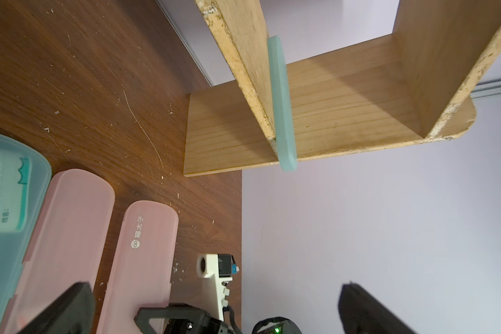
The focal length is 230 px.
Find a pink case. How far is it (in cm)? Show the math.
Location: (138, 286)
Edges: (111, 270), (170, 284)
Span in pixels = √((170 - 111)² + (284 - 270)²) = 61 px
Physical span ≈ 8.1 cm
Distance from the camera = focal length × physical span / span in pixels = 230 × 8.1 / 61 = 30.5 cm
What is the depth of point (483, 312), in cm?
54.7
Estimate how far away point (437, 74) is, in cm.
28.3
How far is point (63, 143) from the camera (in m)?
0.28
